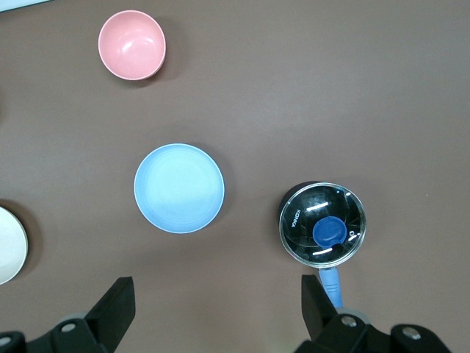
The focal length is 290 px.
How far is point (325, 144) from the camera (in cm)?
62.6
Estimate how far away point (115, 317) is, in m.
0.13
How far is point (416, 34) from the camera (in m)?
0.59
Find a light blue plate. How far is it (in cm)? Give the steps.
Location: (178, 189)
Edge pixels: (134, 188), (224, 188)
Size in the image = 224 − 134 = 90 px
True size ≈ 19.9 cm
Depth = focal length × true size / size in the image = 290 × 19.9 / 90 = 64.1 cm
